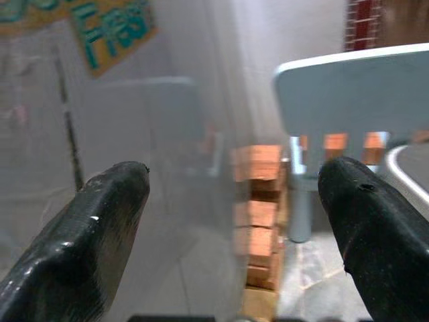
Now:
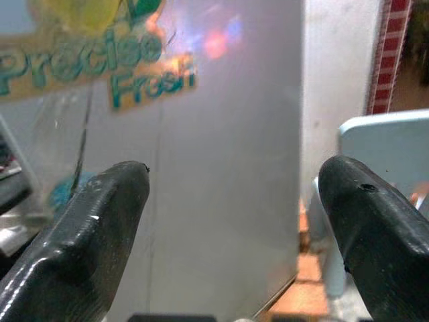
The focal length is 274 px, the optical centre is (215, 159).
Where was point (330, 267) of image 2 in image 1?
[293, 214]
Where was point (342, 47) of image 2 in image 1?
out of view
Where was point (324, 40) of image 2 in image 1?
out of view
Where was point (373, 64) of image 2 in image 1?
out of view
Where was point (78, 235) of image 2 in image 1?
on the gripper
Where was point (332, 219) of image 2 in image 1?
on the gripper
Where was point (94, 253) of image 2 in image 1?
on the gripper
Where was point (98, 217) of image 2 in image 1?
on the gripper
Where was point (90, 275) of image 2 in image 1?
on the gripper
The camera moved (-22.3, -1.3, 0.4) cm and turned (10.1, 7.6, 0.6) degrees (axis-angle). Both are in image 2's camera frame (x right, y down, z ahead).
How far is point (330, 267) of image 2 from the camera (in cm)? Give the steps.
Match in image 1: (293, 214)
Lens distortion: small
With the camera's turn undone = (293, 214) rotated by (-10.1, -7.6, -0.6) degrees = (259, 264)
Shift in x = 259 − 330 = -71 px
Pixels from centre = 259 − 215 = 44 px
Depth = (focal length × move right − pixels from centre × move ahead) ÷ shift = (274 × (-22.3) − 44 × 0.4) ÷ (-71) = (-6110.2 − 17.6) ÷ (-71) = -6127.8 ÷ (-71) = 86.3 cm
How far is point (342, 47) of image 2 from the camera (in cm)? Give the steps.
Match in image 1: out of view, so can't triangulate
Depth by eye ≈ 82.6 cm
